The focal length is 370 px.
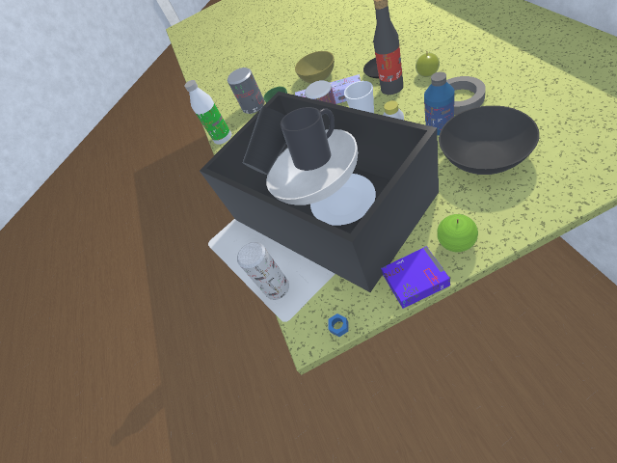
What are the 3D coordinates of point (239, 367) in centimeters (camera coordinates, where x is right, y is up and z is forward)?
(-27.6, -54.7, 150.2)

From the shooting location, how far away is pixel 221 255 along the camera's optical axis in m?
0.842

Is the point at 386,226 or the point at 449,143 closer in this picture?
the point at 386,226

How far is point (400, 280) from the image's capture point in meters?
0.650

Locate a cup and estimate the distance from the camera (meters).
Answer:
[265, 141], 0.728 meters

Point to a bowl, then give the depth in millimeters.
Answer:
(313, 180), 771 millimeters

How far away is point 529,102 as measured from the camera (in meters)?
0.836

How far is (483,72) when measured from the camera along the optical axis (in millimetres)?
936

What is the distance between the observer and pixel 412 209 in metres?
0.690

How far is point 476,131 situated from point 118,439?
166.2cm

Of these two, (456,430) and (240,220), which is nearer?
(240,220)

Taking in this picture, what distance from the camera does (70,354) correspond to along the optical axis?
1.790m

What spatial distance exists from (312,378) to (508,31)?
126.2cm

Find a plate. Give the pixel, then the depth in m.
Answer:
[346,202], 0.815 m

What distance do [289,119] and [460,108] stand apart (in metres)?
0.415

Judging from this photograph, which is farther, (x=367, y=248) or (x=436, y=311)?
(x=436, y=311)

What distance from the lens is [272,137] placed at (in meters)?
0.729

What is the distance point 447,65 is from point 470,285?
814 millimetres

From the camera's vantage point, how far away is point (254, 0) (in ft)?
5.320

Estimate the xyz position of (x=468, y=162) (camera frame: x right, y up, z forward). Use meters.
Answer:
(0.334, 0.144, 0.785)
